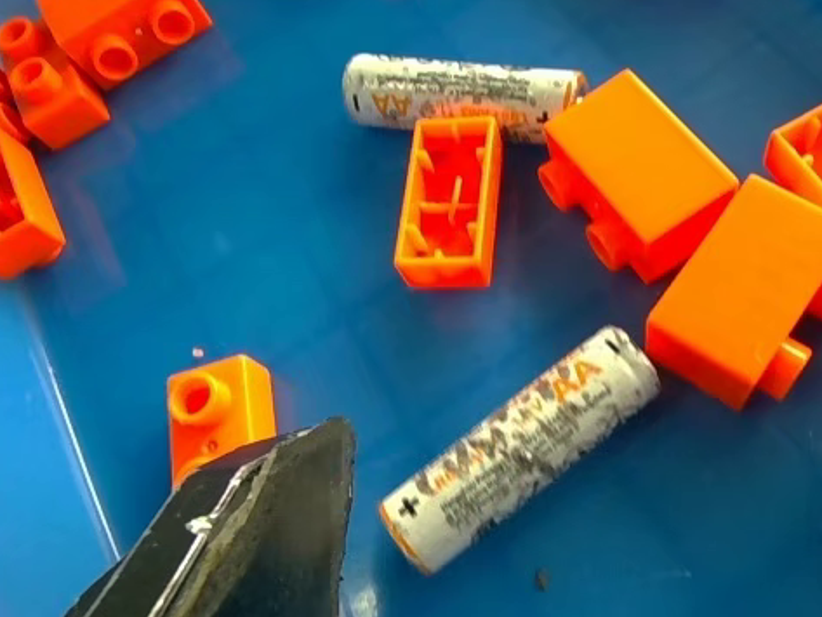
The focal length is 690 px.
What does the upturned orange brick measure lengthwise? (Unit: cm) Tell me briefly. close to 3.3 centimeters
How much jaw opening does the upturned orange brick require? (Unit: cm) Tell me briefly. I'd put it at 1.7 centimeters.
